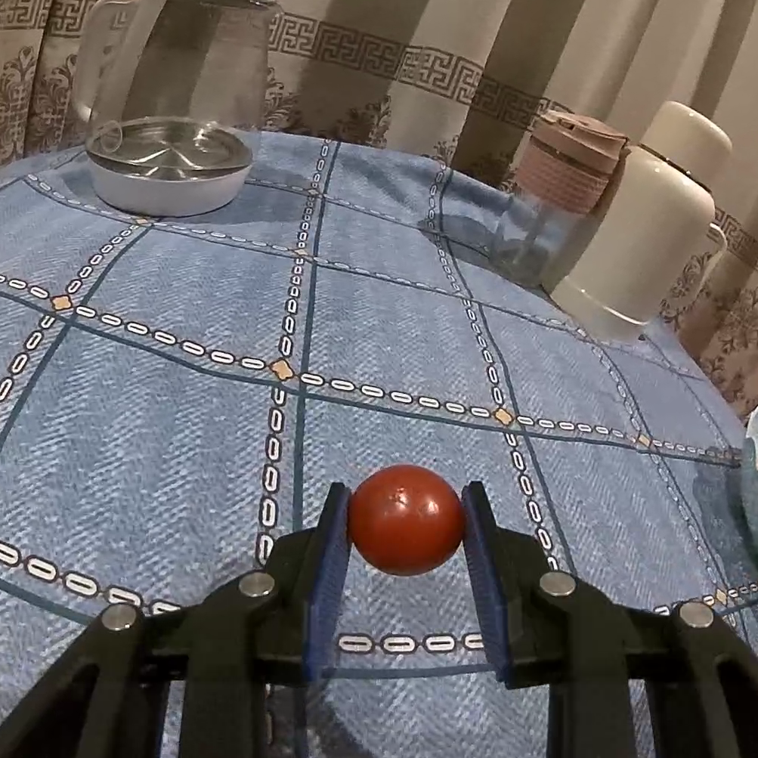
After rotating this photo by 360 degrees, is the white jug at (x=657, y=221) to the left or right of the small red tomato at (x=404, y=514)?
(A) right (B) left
(A) right

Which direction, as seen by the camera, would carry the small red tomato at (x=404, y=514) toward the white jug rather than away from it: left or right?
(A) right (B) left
(A) right

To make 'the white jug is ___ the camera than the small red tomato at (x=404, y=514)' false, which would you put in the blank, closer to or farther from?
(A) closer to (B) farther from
(A) closer to

